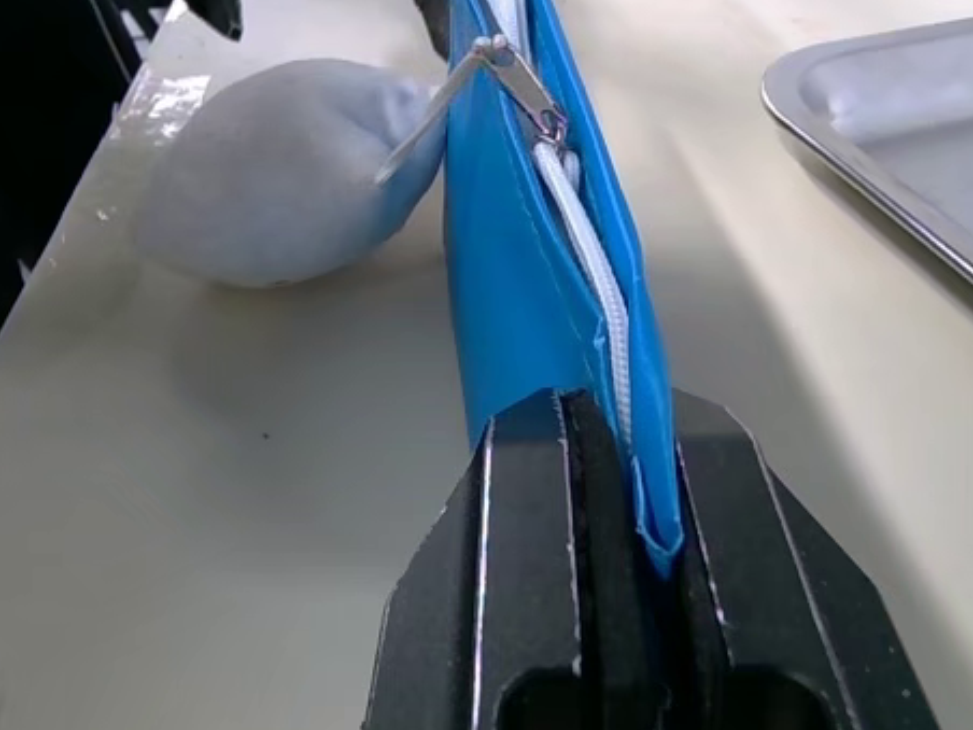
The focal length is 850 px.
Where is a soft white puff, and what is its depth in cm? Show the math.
Position in the image: (265, 199)
Edges: (254, 75), (320, 275)
Apparent size = √((320 − 254)² + (275 − 75)²) = 211 px
Physical size ≈ 4.9 cm
Depth = focal length × physical size / apparent size = 850 × 4.9 / 211 = 19.7 cm
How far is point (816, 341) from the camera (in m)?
0.204
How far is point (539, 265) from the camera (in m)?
0.111
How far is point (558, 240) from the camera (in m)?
0.104
